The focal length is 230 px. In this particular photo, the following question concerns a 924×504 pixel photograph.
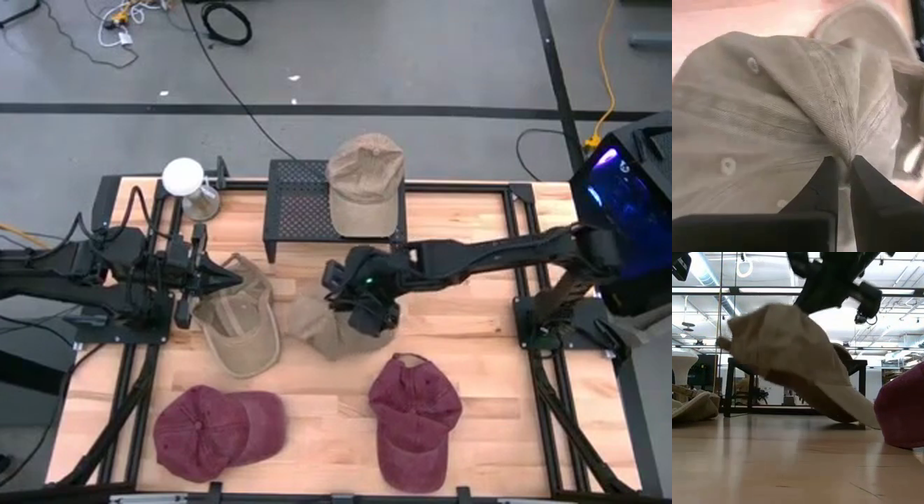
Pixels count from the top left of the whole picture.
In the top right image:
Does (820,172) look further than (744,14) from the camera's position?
No

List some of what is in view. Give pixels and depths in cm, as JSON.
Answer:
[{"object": "tan hat", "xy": [779, 119], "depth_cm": 10.9}]

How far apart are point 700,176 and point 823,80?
8.1cm

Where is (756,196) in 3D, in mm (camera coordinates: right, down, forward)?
(-20, 35, 115)

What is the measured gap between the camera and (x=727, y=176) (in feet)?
0.392

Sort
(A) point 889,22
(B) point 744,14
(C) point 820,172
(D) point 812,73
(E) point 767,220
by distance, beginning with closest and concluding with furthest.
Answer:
(E) point 767,220, (C) point 820,172, (D) point 812,73, (B) point 744,14, (A) point 889,22

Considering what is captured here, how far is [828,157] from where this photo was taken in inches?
4.05

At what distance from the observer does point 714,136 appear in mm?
121

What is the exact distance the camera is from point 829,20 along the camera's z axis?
30.4 centimetres

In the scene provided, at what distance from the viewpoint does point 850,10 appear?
0.999 feet

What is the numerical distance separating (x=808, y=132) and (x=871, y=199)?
0.050 meters

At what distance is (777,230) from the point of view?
3.5 cm

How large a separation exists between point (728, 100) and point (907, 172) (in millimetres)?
339

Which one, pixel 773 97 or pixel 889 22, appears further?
pixel 889 22

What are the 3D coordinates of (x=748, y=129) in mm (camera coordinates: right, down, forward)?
(-24, 2, 116)

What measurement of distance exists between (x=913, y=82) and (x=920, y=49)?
0.092 meters

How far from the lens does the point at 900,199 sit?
0.205 feet

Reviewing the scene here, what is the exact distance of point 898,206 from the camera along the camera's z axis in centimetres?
5.9
